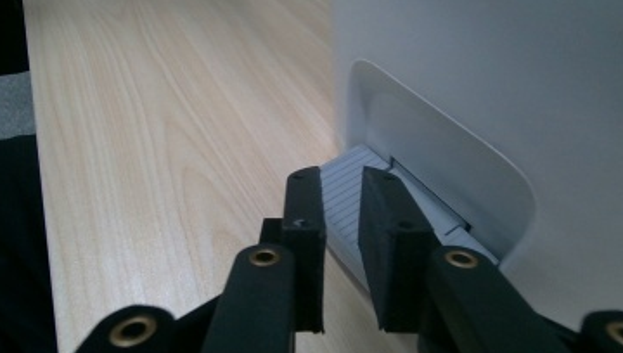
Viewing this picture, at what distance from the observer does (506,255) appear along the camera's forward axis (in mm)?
115

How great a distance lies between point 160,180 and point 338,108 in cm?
9.5

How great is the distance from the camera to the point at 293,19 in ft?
0.923

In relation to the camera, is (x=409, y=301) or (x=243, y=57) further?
(x=243, y=57)

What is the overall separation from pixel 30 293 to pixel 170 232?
0.141m

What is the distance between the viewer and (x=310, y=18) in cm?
28.2

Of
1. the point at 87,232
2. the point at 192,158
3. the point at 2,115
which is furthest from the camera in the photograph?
the point at 2,115

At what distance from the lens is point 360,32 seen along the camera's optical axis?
11.8 centimetres

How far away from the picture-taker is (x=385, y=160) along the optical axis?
153mm

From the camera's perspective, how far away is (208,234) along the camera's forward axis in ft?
0.542

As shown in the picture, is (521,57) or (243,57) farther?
(243,57)

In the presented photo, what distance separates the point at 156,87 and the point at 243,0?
0.396 feet

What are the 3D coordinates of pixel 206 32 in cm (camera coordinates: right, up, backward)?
(-7.7, 10.7, -27.3)

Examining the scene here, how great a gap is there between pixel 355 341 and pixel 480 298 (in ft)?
0.288

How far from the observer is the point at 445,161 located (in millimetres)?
118

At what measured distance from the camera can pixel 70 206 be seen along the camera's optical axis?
17.5cm

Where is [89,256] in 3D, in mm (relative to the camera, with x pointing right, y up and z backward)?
(-95, -34, -158)
